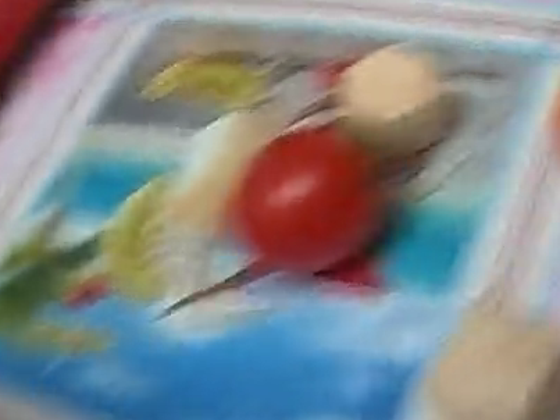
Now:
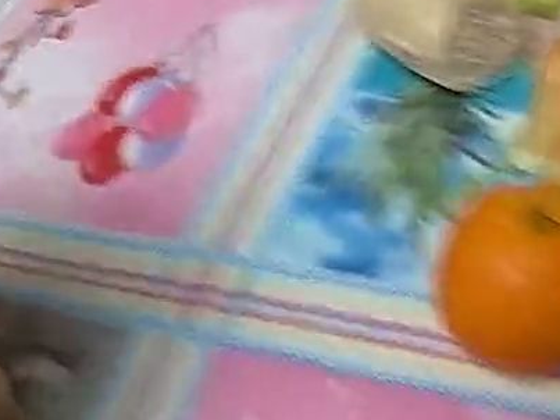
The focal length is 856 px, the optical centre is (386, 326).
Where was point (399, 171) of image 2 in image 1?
out of view
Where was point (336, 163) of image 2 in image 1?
out of view
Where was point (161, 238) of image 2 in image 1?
out of view
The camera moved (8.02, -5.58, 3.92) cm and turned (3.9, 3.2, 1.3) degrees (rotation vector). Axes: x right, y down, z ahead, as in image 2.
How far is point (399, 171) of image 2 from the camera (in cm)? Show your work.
Same point in image 1: out of view, so can't triangulate
Depth by eye ≈ 18.9 cm
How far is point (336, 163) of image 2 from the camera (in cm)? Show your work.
Same point in image 1: out of view, so can't triangulate
Depth by eye ≈ 19.3 cm
